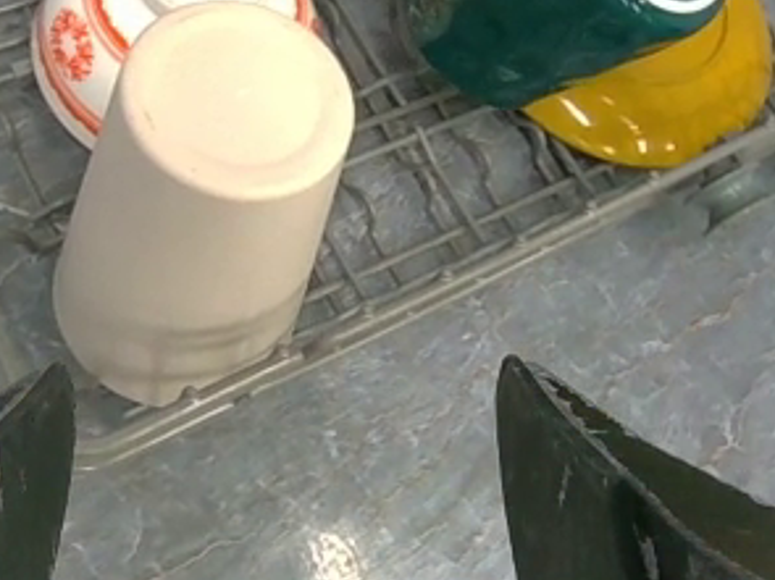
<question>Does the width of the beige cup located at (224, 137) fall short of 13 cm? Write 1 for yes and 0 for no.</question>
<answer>1</answer>
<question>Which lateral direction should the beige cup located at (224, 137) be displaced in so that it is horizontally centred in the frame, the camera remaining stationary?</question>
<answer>right</answer>
